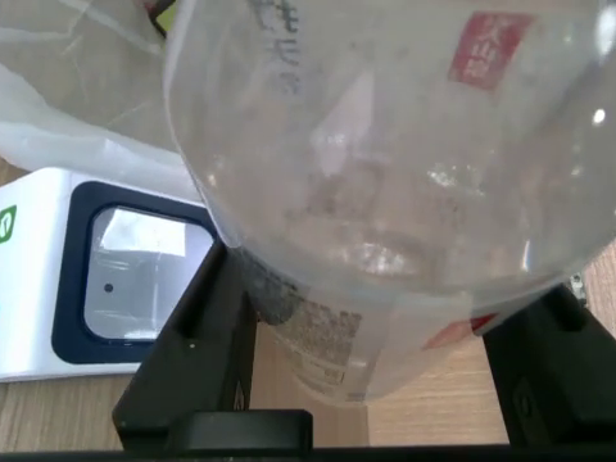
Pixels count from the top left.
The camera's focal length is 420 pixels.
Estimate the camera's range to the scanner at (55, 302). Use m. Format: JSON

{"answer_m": 0.184}

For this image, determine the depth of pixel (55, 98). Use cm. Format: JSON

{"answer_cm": 25.5}

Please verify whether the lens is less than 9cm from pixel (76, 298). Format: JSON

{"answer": false}

